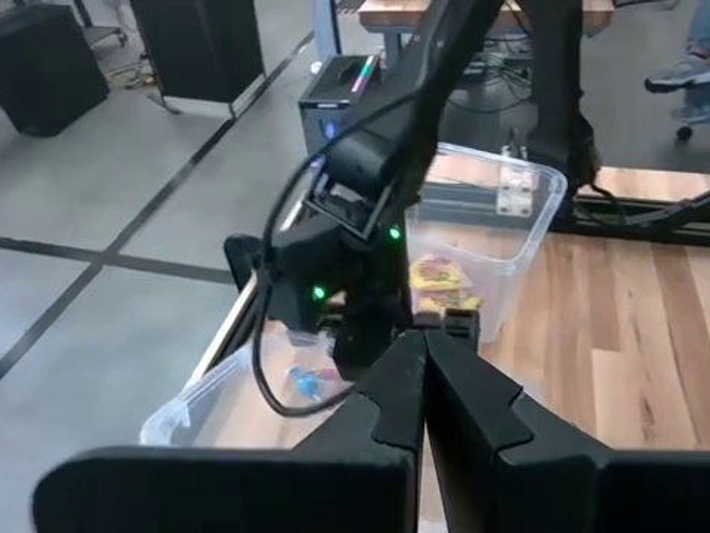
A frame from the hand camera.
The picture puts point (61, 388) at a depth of 1.63 metres.
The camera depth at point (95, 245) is 2.18 metres.
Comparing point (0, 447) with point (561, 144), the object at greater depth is point (0, 447).
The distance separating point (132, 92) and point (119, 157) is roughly 0.88 metres.
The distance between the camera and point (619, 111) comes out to 2.48 metres.
